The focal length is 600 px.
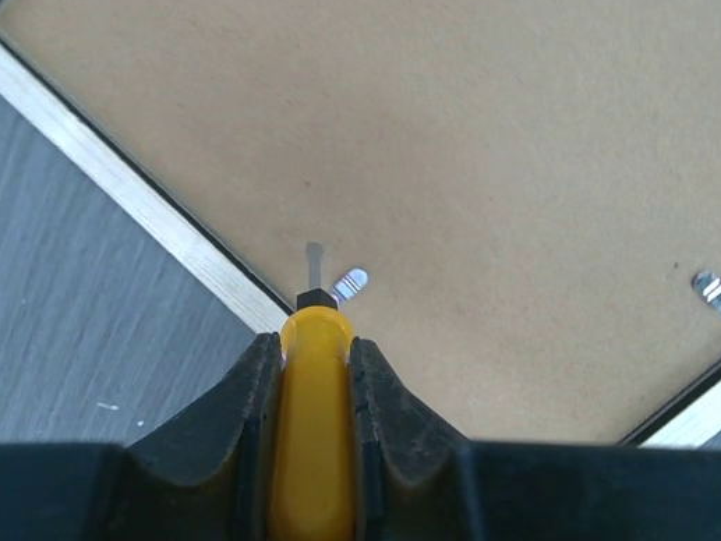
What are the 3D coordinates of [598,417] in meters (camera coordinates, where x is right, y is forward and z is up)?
(0.095, 0.245, -0.059)

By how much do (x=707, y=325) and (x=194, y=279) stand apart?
20.6 cm

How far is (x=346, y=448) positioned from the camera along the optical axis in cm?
7.9

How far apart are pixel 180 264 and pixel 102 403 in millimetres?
81

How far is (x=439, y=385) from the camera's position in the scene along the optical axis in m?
0.249

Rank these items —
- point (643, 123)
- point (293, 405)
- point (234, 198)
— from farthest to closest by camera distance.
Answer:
point (234, 198) > point (643, 123) > point (293, 405)

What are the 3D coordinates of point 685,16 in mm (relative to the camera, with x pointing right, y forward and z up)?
(112, 216, 88)

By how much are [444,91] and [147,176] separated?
124 millimetres

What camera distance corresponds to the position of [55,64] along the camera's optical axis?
0.241 m

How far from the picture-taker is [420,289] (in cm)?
24.3

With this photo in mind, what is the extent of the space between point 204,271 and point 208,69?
0.081m

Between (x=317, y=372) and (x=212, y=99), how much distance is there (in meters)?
0.159

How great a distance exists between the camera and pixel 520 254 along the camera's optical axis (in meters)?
0.236

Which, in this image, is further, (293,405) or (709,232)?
(709,232)

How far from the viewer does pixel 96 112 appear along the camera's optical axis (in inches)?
9.57

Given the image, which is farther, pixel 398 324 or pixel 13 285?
pixel 13 285

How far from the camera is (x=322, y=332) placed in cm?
12.8

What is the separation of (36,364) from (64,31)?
0.152 m

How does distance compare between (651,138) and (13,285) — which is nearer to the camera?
(651,138)

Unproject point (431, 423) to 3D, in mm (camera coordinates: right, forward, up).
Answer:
(10, 90, -23)

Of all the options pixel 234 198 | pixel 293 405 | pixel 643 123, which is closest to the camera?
pixel 293 405

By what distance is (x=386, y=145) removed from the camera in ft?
0.767

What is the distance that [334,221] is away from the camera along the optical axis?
0.791 feet
